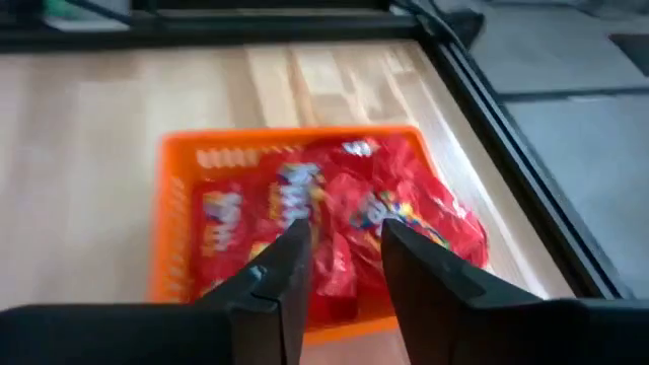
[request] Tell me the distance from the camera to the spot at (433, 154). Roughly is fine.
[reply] 27 cm
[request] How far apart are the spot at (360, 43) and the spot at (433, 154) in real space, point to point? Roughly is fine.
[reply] 14 cm
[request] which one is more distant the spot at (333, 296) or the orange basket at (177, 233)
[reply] The orange basket at (177, 233)
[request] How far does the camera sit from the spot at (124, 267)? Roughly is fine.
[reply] 18 cm
